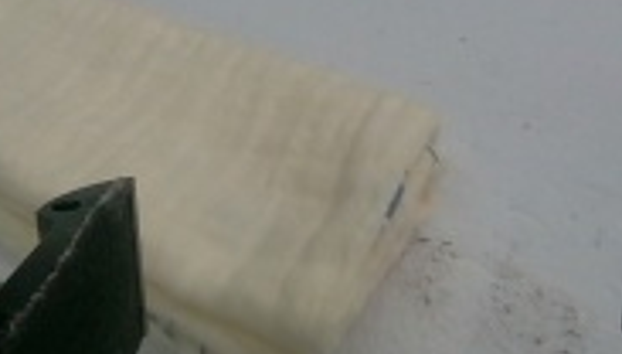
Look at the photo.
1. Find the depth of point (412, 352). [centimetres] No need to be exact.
roughly 15 cm
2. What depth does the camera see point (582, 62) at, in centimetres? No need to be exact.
roughly 21 cm
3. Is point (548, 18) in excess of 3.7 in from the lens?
yep
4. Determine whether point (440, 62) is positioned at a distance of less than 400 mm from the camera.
yep
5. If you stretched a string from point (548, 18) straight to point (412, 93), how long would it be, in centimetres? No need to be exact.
roughly 5 cm
